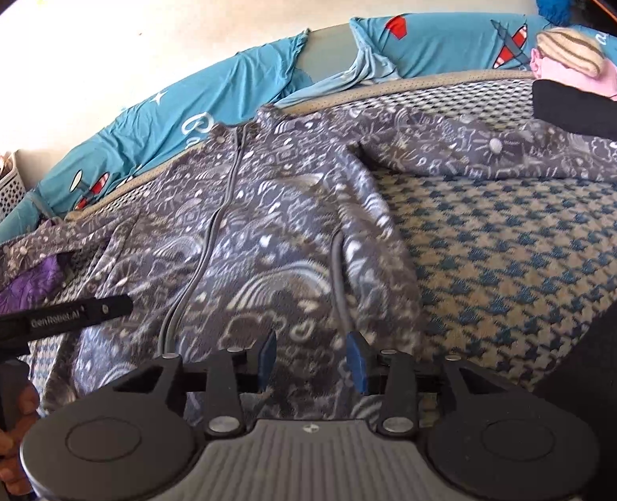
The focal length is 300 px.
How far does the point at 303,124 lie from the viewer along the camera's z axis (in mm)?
454

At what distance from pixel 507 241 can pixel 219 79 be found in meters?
0.593

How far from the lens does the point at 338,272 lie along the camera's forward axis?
19.9cm

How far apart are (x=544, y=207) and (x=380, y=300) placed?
0.608ft

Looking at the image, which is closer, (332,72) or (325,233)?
(325,233)

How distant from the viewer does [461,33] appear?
18.29 inches

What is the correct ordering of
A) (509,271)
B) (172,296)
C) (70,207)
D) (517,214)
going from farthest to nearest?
(70,207)
(172,296)
(517,214)
(509,271)

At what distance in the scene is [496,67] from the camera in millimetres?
486

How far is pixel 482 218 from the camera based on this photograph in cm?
21.9

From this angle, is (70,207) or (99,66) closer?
(99,66)

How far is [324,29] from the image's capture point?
1.617 feet

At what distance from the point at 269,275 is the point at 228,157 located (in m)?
0.326

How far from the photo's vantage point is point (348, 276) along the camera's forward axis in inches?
7.76

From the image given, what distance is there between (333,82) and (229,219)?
1.267ft

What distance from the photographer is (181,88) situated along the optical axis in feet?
1.756

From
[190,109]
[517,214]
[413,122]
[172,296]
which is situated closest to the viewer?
[517,214]

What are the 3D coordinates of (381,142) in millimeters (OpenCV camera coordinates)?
(87, -131, 333)

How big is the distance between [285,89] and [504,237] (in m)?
0.504

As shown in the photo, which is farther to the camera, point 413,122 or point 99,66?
point 99,66

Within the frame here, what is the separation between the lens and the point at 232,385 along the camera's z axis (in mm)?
71

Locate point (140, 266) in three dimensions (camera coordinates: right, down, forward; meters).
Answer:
(-0.195, 0.017, 0.305)

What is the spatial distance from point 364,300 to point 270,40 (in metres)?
0.647

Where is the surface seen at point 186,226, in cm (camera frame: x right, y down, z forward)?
(-16.1, -3.3, 36.8)
